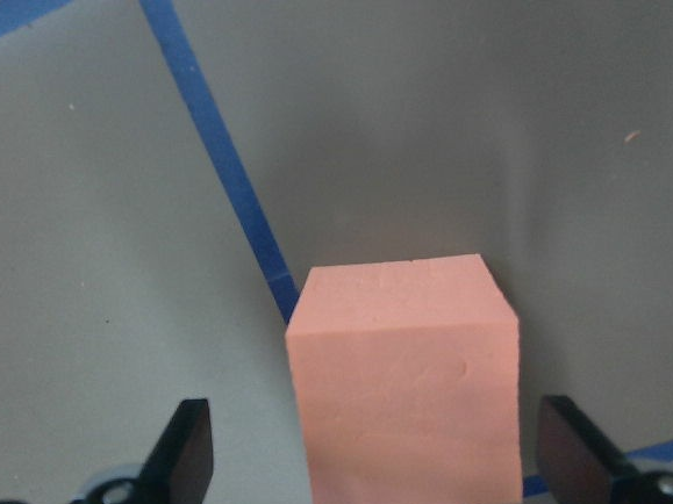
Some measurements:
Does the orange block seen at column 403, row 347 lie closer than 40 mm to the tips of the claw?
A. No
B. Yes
B.
